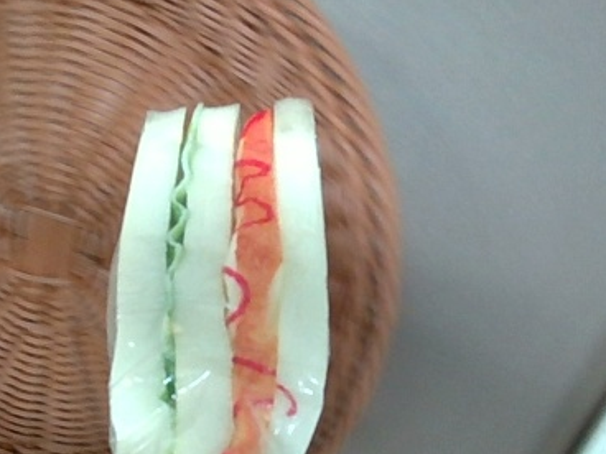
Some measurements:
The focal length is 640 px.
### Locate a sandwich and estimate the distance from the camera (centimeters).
(216,382), 13 cm

